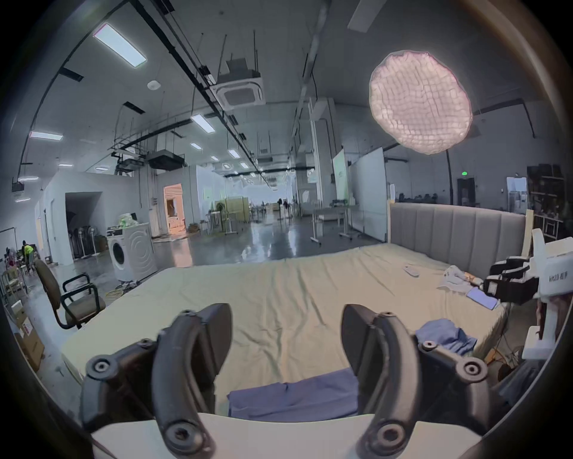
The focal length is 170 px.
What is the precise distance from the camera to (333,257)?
120.9cm

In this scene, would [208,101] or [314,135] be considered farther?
[314,135]

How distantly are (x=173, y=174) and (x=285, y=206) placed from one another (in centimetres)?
528.8

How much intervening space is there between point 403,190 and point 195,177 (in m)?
10.420

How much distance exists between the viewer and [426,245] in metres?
0.908

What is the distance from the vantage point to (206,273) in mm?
1080

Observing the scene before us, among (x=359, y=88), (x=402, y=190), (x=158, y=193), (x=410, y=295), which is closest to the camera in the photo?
(x=410, y=295)

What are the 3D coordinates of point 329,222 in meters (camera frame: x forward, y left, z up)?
(6.132, -1.574, 0.278)

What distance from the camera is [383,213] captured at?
113.01 inches

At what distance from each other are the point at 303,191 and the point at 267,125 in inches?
141.22

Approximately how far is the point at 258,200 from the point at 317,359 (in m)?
7.531

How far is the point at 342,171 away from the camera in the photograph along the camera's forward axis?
4.165m

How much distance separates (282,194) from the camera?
7584 millimetres

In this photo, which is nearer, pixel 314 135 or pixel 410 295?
pixel 410 295

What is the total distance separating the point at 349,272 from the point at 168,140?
329.72 inches

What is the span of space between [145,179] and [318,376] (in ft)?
27.812

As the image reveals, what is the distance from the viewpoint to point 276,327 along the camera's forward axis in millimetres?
534

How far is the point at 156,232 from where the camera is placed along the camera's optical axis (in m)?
6.145

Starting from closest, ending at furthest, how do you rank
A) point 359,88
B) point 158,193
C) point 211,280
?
point 211,280
point 359,88
point 158,193

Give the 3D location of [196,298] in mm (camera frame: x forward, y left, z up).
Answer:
(746, 460, -345)

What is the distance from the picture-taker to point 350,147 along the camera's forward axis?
6.920 m

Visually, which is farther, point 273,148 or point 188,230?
point 273,148

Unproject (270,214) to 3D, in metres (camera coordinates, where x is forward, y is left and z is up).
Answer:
(7.445, 0.704, 0.714)
